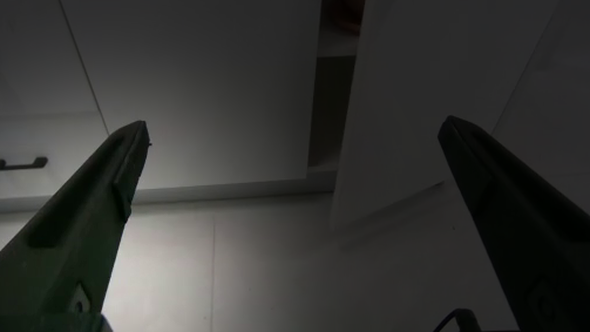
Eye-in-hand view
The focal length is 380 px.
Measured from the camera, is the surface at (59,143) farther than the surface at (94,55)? yep
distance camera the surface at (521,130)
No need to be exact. about 117cm
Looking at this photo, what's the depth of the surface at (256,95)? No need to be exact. about 67cm
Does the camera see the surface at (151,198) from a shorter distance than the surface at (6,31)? nope
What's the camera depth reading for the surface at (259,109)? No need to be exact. about 69cm
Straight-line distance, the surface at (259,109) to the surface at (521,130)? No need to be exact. about 87cm
